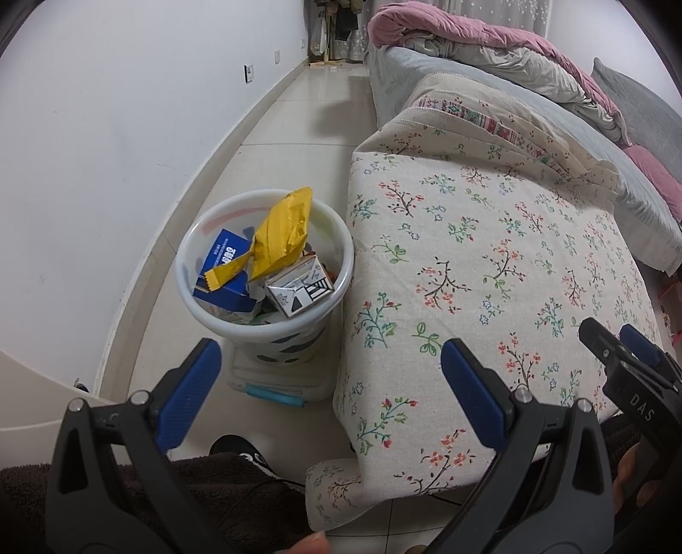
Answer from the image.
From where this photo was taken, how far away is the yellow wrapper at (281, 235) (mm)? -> 242 mm
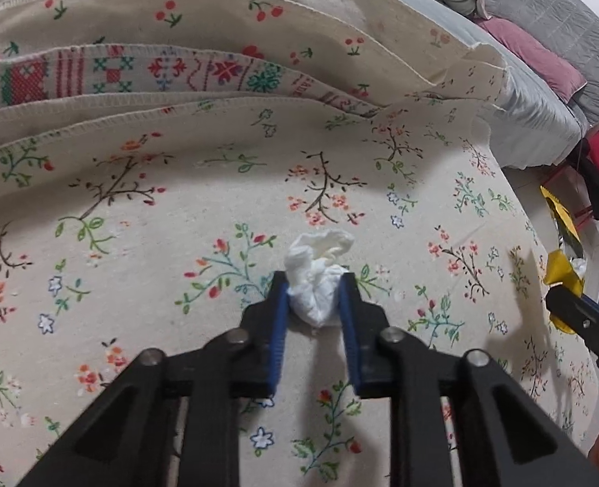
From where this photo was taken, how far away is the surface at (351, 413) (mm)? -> 112 mm
